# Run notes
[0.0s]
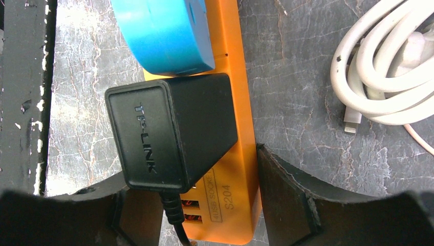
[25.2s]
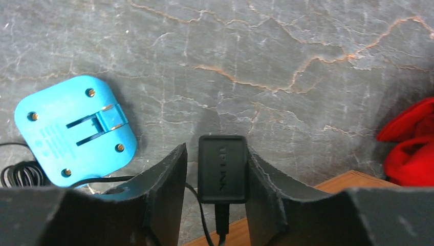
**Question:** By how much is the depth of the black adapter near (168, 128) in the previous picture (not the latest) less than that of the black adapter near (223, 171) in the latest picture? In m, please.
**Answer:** 0.057m.

